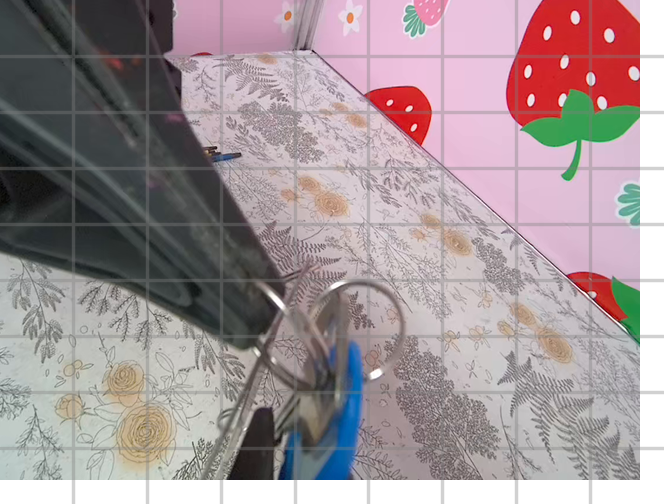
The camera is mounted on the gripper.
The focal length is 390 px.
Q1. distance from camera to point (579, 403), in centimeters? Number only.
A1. 42.8

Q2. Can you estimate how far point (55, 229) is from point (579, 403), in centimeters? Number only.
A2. 49.1

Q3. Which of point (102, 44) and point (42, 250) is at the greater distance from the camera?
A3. point (42, 250)

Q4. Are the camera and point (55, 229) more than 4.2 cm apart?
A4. yes

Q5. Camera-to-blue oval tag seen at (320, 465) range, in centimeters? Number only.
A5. 7.6

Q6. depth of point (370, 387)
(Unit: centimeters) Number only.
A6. 36.7

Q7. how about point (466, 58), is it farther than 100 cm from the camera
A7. no

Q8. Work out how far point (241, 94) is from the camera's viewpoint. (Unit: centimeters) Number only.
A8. 61.3

